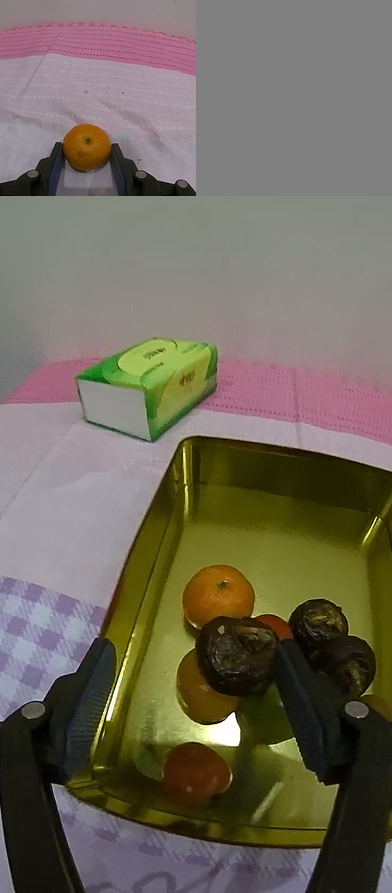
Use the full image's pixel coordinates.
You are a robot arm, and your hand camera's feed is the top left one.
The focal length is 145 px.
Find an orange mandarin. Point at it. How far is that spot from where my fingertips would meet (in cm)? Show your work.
Where the fingertips would meet: pixel (86, 149), depth ~ 12.9 cm
Orange mandarin: pixel (87, 150), depth ~ 9.9 cm
Forward = object depth - fingertip depth = 9.9 - 12.9 = -3.0 cm
Right of the fingertips ~ 0.0 cm
Down from the fingertips ~ -0.8 cm
Total distance = sqrt(forward**2 + right**2 + down**2) = sqrt((-3.0)**2 + 0.0**2 + (-0.8)**2) = 3.1 cm
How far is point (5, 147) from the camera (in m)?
0.123
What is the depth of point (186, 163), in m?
0.115
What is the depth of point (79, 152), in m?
0.100
